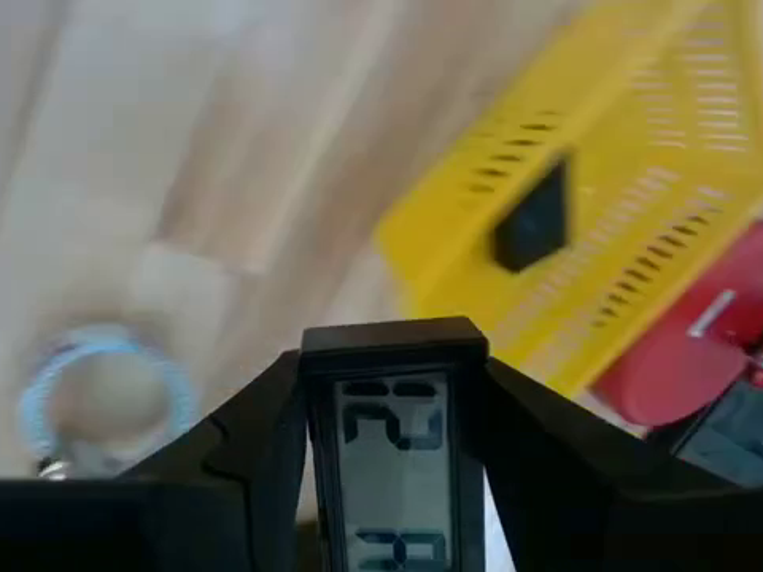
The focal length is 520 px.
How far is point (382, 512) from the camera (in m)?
0.095
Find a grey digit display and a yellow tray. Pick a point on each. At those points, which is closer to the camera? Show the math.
Grey digit display: at (390, 407), depth ≈ 9.0 cm
Yellow tray: at (639, 104), depth ≈ 22.2 cm
Depths: 9.0 < 22.2
Closer: grey digit display
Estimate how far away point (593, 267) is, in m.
0.243
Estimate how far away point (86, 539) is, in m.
0.036
